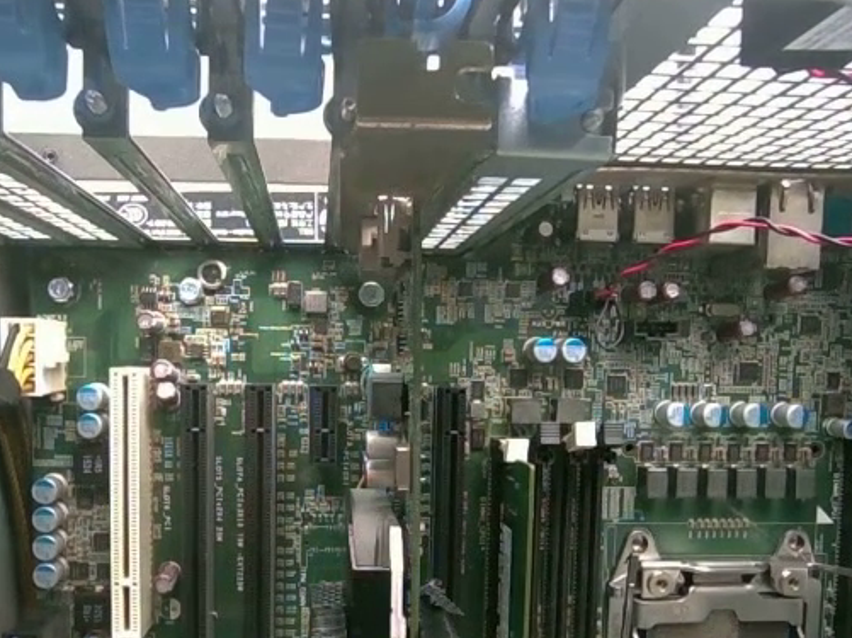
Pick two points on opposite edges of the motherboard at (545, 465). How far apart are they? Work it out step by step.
Physical size ≈ 27.3 cm
Edge pixels: (34, 429), (838, 487)
Apparent size = √((838 − 34)² + (487 − 429)²) = 806 px
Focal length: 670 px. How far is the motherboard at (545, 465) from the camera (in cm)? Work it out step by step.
Depth = focal length × physical size / apparent size = 670 × 27.3 / 806 = 22.7 cm
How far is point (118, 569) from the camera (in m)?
0.208
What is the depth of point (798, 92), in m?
0.133
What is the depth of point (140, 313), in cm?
21.6
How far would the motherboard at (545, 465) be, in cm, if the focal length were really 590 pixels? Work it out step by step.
Depth = focal length × physical size / apparent size = 590 × 27.3 / 806 = 20.0 cm
